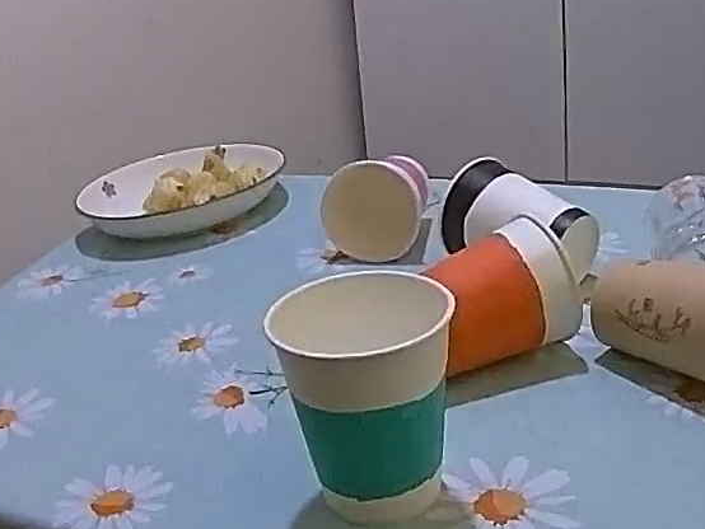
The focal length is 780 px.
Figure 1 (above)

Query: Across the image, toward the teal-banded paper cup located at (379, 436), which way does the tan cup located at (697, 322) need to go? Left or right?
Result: left
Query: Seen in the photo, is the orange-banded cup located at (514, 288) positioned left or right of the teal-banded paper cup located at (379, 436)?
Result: right
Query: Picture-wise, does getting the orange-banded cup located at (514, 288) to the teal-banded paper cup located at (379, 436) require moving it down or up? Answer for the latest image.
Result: down
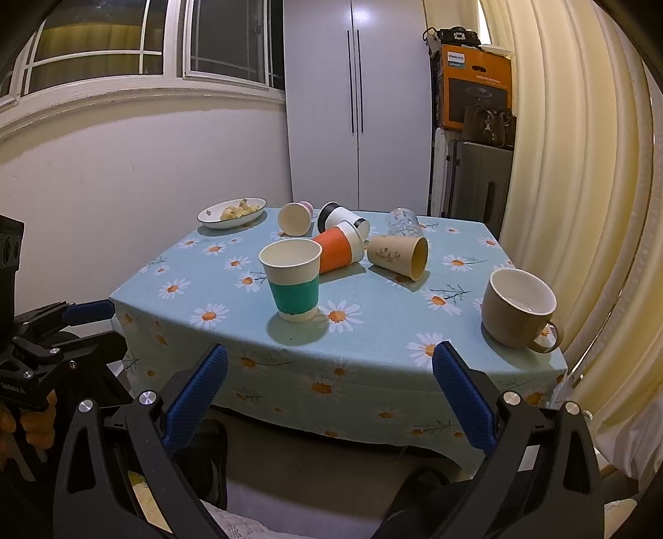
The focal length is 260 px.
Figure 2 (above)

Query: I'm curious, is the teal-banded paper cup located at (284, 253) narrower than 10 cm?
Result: Yes.
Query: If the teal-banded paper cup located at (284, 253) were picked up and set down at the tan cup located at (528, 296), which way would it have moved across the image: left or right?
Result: right
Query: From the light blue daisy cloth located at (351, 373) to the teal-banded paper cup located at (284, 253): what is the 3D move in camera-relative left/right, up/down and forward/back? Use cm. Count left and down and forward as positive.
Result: +8.3, -14.1, +5.2
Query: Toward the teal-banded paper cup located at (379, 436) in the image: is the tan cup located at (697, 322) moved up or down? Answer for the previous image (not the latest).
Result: down
